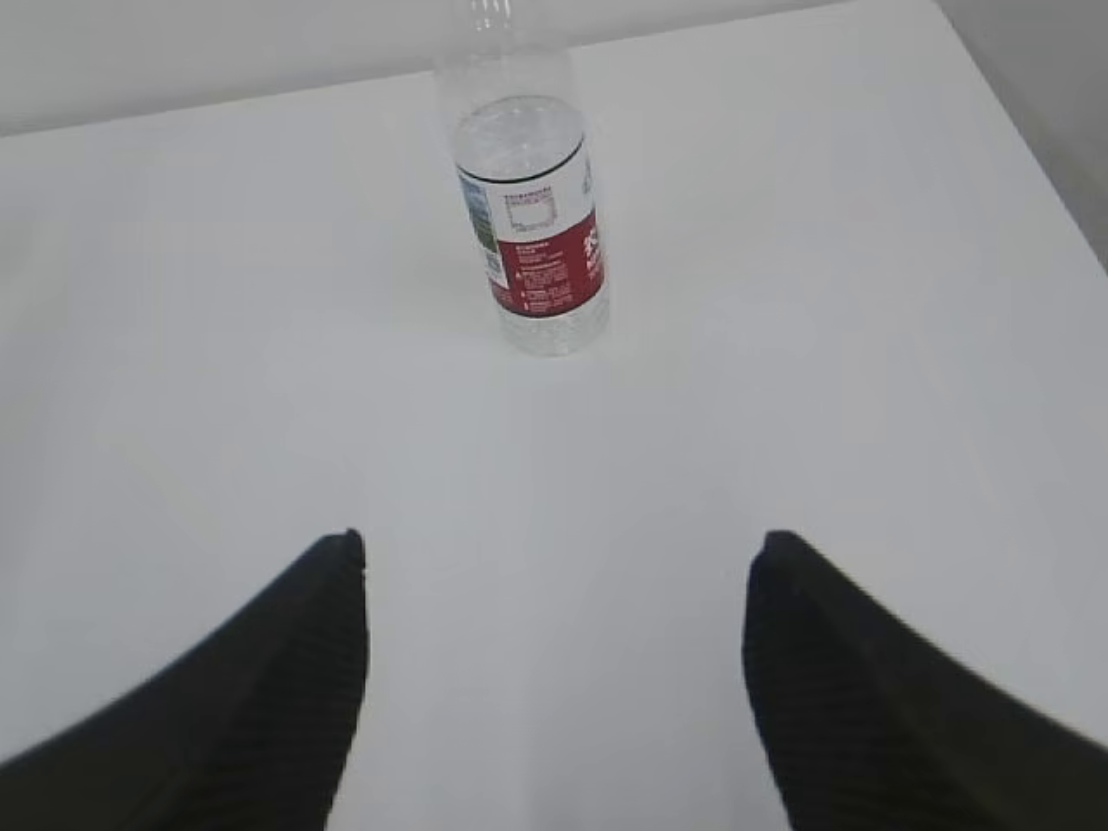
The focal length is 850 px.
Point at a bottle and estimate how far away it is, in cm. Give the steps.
Pixel: (502, 70)
Edges: (463, 187), (588, 160)
Span in the image = √((588 − 463)² + (187 − 160)²) = 128 px
True span ≈ 5.8 cm
Distance from the camera = focal length × true span ÷ span in the image = 850 × 5.8 ÷ 128 = 38.5 cm
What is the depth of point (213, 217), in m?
0.581
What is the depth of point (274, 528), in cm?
42.4
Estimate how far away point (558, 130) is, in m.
0.374
